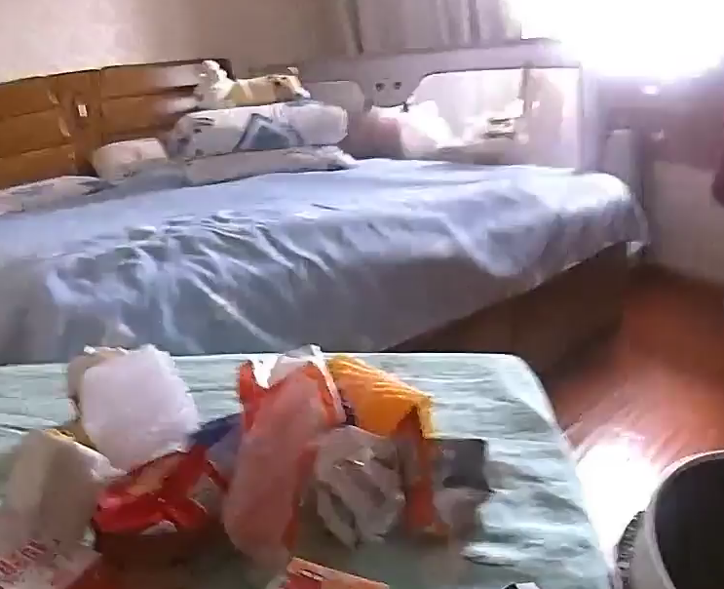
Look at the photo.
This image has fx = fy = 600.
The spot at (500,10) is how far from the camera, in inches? 107.8 inches
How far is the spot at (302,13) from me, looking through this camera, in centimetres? 359.1 centimetres
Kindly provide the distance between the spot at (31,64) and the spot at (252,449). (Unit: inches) 114.0 inches
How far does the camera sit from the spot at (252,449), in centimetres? 29.9 centimetres
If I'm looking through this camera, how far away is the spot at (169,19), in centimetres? 296.9 centimetres
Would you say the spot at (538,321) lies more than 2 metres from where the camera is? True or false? false
